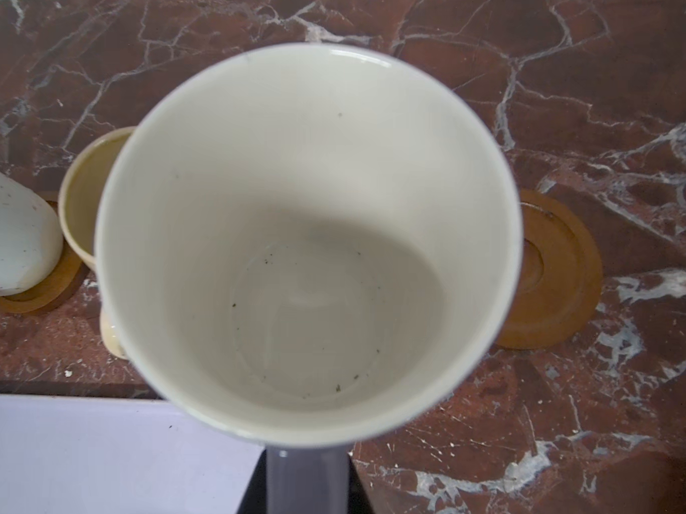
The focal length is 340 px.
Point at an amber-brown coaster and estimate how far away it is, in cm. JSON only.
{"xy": [561, 272], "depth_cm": 23.0}
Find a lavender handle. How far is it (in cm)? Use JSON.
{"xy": [307, 474], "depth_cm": 6.3}
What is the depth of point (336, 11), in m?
0.337
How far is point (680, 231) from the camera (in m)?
0.234
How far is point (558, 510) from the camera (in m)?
0.205
